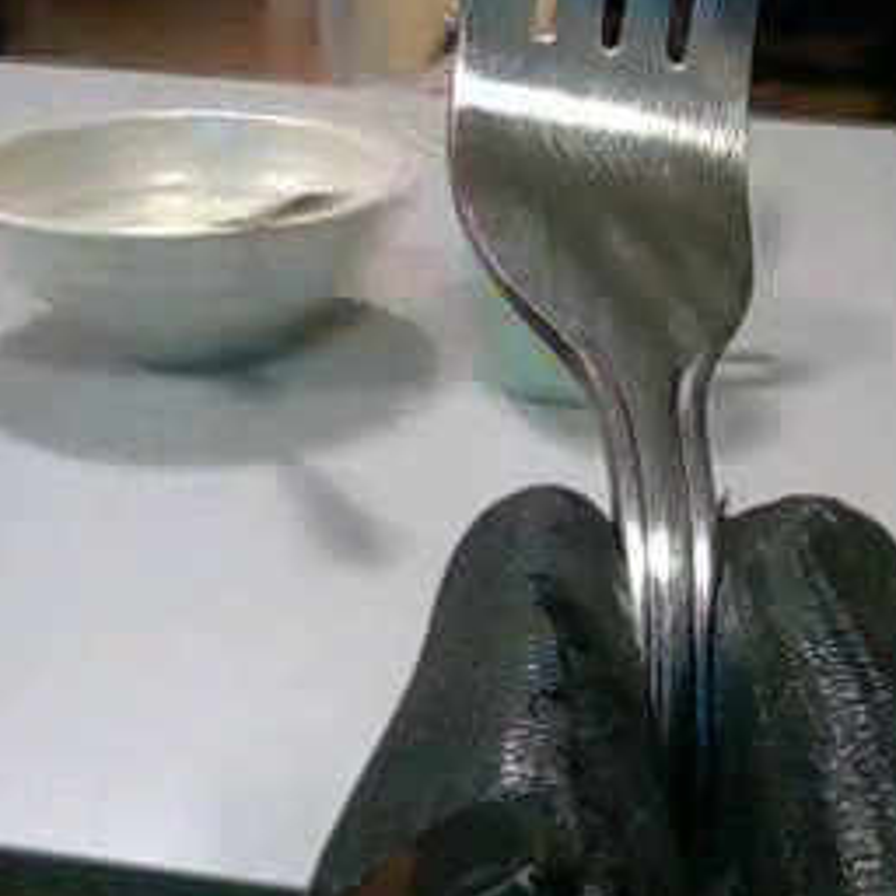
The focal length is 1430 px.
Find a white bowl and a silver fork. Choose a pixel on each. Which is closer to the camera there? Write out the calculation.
White bowl: at (173, 187), depth ≈ 55.0 cm
Silver fork: at (593, 141), depth ≈ 11.4 cm
Depths: 11.4 < 55.0
Answer: silver fork
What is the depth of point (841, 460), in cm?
44.0
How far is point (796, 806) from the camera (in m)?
0.067
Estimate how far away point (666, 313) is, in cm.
11.1
